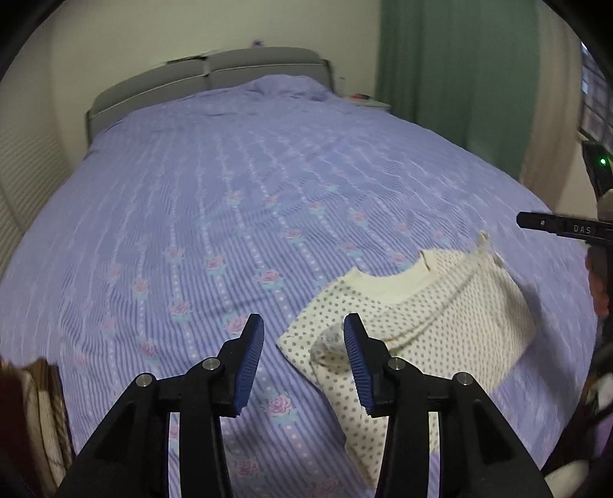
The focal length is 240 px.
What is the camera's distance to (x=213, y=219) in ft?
1.04

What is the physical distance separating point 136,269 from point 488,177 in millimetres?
835

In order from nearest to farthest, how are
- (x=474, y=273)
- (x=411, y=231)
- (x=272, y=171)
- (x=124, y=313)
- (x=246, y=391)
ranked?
(x=246, y=391), (x=124, y=313), (x=474, y=273), (x=411, y=231), (x=272, y=171)

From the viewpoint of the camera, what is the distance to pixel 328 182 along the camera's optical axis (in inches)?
15.20

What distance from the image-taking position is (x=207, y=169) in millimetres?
432

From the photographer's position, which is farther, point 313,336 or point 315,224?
point 315,224

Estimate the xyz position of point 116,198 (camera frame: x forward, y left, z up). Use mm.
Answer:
(390, 417, 140)

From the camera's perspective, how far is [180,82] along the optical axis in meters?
1.06

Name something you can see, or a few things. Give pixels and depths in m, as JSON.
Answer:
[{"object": "purple flowered bedspread", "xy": [237, 199], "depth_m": 0.350}, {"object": "grey headboard", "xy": [207, 81], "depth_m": 1.135}, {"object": "nightstand", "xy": [367, 102], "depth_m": 1.770}]

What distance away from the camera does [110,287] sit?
9.20 inches

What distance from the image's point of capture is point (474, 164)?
54.1 centimetres

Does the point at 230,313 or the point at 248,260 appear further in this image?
the point at 248,260

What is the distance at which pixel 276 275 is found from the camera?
10.04 inches

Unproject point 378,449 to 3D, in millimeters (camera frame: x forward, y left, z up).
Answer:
(132, -59, -147)

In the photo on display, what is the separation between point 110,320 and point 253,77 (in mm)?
1634

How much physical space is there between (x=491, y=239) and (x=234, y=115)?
952 mm

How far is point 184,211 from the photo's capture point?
336 mm

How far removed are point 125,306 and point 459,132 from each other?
1900mm
